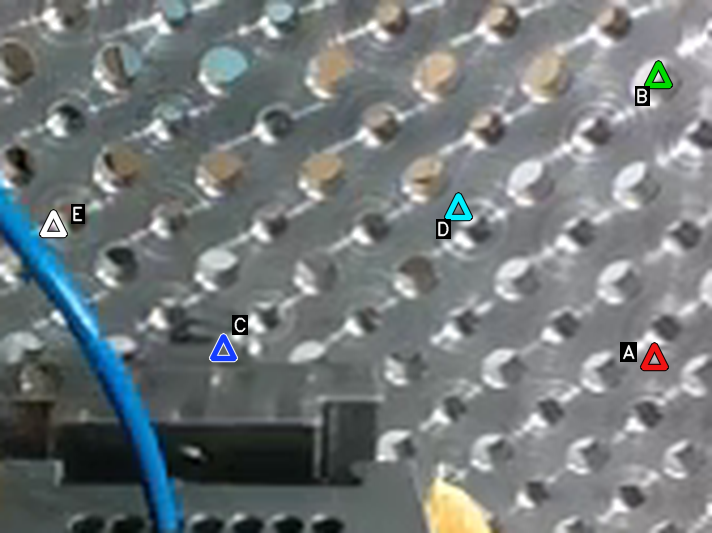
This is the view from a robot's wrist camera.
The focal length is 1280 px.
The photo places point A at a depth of twenty-eight centimetres.
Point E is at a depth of twenty-five centimetres.
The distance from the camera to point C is twenty-seven centimetres.
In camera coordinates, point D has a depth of twenty-six centimetres.
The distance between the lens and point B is twenty-six centimetres.
